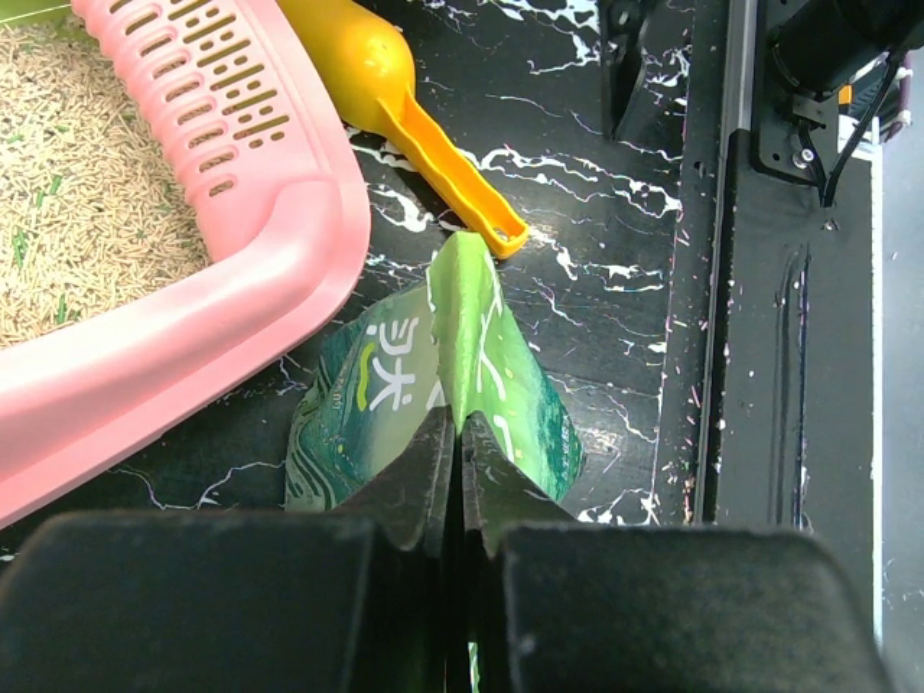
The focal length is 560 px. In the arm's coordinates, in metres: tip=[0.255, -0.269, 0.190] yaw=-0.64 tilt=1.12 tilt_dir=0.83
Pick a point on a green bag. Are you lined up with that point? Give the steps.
Green bag: pixel (438, 345)
Going straight down, the gripper lands at: (393, 458)
Offset right in the picture ≈ -0.005 m (measured in the arm's xy plane; from this camera angle, the point appears right of the landing spot)
Offset up in the picture ≈ 0.022 m
Picture right, in the arm's axes = (cos(yaw), sin(yaw)) = (cos(-0.64), sin(-0.64)) = (0.802, -0.597)
Picture up, in the arm's axes = (-sin(yaw), cos(yaw)) = (0.597, 0.802)
Move = offset right * picture right + offset up * picture up = -0.005 * (0.802, -0.597) + 0.022 * (0.597, 0.802) = (0.009, 0.021) m
Target = tip + move = (0.255, -0.269) + (0.009, 0.021) = (0.264, -0.248) m
Length of the move = sqrt(0.009^2 + 0.021^2) = 0.023 m
Lined up (within 0.02 m)? 0.023 >= 0.02, so no
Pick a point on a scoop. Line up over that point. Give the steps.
Scoop: pixel (361, 57)
Going straight down, the gripper lands at: (393, 458)
Offset right in the picture ≈ -0.032 m
Offset up in the picture ≈ 0.219 m
Picture right, in the arm's axes = (cos(yaw), sin(yaw)) = (cos(-0.64), sin(-0.64)) = (0.802, -0.597)
Picture up, in the arm's axes = (-sin(yaw), cos(yaw)) = (0.597, 0.802)
Move = offset right * picture right + offset up * picture up = -0.032 * (0.802, -0.597) + 0.219 * (0.597, 0.802) = (0.105, 0.195) m
Target = tip + move = (0.255, -0.269) + (0.105, 0.195) = (0.360, -0.074) m
Length of the move = sqrt(0.105^2 + 0.195^2) = 0.221 m
Lined up to begin with (within 0.02 m)? 0.221 >= 0.02, so no
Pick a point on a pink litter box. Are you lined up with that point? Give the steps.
Pink litter box: pixel (223, 80)
Going straight down, the gripper lands at: (393, 458)
Offset right in the picture ≈ -0.090 m
Offset up in the picture ≈ 0.153 m
Picture right, in the arm's axes = (cos(yaw), sin(yaw)) = (cos(-0.64), sin(-0.64)) = (0.802, -0.597)
Picture up, in the arm's axes = (-sin(yaw), cos(yaw)) = (0.597, 0.802)
Move = offset right * picture right + offset up * picture up = -0.090 * (0.802, -0.597) + 0.153 * (0.597, 0.802) = (0.019, 0.176) m
Target = tip + move = (0.255, -0.269) + (0.019, 0.176) = (0.274, -0.093) m
Length of the move = sqrt(0.019^2 + 0.176^2) = 0.177 m
Lined up (within 0.02 m)? 0.177 >= 0.02, so no
